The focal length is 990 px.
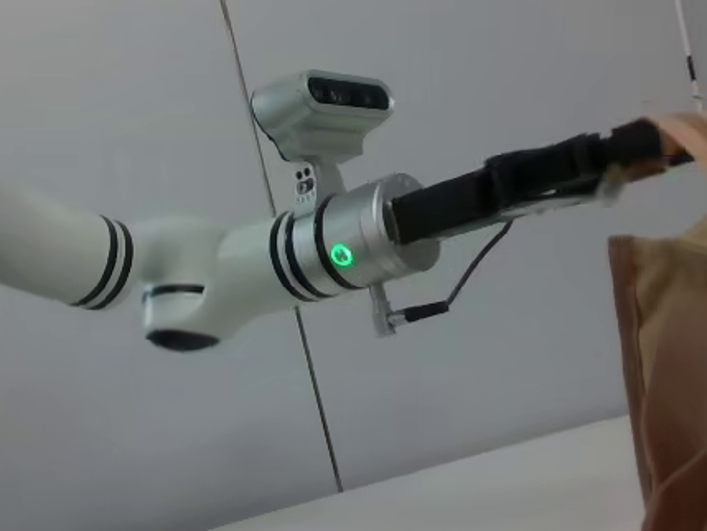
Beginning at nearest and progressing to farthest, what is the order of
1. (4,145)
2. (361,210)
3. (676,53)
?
1. (361,210)
2. (4,145)
3. (676,53)

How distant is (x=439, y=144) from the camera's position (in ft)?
2.94

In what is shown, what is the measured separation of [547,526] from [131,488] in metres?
0.36

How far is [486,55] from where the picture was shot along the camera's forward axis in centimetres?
89.8

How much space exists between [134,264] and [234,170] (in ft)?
1.02

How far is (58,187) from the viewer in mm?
832

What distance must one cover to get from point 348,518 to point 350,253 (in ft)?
1.31

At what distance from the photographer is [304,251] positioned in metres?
0.52

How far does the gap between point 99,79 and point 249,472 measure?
0.37m

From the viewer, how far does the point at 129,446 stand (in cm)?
86.8

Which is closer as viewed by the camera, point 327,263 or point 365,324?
point 327,263

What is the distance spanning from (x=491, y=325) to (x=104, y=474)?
370mm

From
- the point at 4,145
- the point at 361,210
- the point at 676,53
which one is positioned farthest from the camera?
the point at 676,53

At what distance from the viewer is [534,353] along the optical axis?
3.058 feet

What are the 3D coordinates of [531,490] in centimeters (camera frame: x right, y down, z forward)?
(14.3, 18.1, 82.3)

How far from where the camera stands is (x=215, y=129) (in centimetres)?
85.3

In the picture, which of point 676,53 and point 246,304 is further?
point 676,53

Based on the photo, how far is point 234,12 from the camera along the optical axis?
847 millimetres

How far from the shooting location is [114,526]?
872 millimetres

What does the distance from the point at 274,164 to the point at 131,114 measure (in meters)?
0.13

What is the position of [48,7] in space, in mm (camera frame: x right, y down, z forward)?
(-253, -215, 816)

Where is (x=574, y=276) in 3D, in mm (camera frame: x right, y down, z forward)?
(203, 10, 935)
